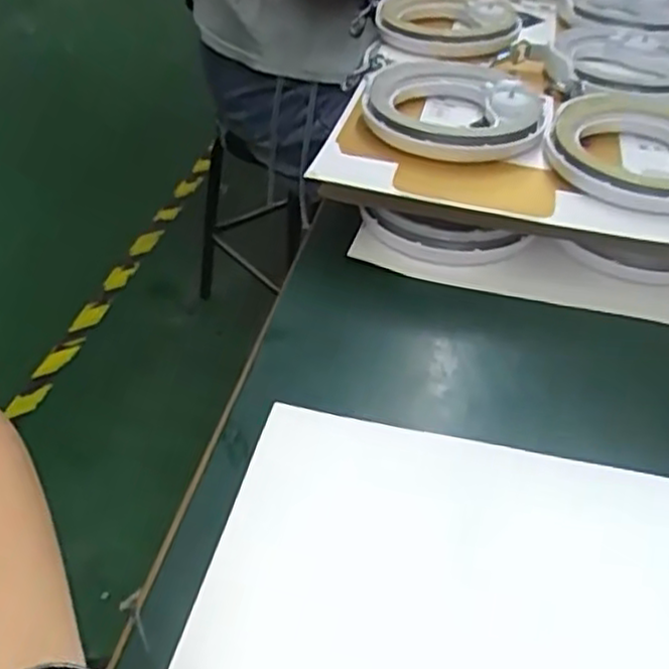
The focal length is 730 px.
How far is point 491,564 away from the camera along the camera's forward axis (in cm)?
41.0

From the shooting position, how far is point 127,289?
178.5 centimetres

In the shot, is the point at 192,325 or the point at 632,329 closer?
the point at 632,329

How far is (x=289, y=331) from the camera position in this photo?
0.446 metres

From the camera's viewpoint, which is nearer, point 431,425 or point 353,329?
point 431,425

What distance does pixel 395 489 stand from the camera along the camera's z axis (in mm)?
410

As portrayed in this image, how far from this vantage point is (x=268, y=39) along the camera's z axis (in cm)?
107.5

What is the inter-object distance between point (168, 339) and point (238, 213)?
0.309 m

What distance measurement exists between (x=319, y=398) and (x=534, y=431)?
116mm

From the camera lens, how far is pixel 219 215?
1567 millimetres

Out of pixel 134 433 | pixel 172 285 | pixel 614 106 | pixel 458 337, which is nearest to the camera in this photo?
pixel 458 337

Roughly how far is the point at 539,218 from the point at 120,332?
1340 mm

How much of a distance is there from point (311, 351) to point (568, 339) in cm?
16.1

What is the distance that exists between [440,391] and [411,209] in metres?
0.138

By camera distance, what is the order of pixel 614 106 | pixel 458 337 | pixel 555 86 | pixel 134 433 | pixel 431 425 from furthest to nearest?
1. pixel 134 433
2. pixel 555 86
3. pixel 614 106
4. pixel 458 337
5. pixel 431 425

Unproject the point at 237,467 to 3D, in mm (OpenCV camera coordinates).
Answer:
(-48, 66, 365)

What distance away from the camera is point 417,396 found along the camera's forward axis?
0.408 metres

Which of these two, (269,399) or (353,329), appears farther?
(353,329)

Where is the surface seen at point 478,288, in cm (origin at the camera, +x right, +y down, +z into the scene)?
(9.6, -3.0, 48.5)

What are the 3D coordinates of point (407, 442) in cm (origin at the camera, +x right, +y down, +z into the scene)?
(3.9, 5.8, 39.3)

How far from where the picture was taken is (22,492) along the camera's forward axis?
293mm

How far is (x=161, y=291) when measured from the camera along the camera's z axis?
1.746 metres

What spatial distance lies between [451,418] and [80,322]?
141.0cm
